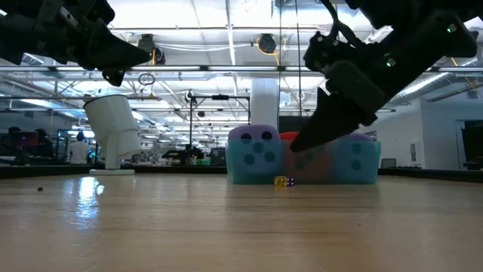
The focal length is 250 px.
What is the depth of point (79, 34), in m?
0.333
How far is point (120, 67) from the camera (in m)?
0.383
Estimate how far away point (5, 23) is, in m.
0.347
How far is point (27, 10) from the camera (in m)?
0.376
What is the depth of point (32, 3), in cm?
36.3
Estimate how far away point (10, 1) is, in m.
0.368
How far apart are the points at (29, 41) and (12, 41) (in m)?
0.029
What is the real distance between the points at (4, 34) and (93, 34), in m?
0.136
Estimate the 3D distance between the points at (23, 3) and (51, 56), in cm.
8.4
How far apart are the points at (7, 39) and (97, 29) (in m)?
0.136
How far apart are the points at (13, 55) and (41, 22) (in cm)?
15.4
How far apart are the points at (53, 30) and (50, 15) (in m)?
0.016
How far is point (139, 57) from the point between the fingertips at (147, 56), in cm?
1.3
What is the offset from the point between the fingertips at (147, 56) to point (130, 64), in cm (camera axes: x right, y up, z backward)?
-2.8, -1.1, -0.6
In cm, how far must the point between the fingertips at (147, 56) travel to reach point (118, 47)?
4.1
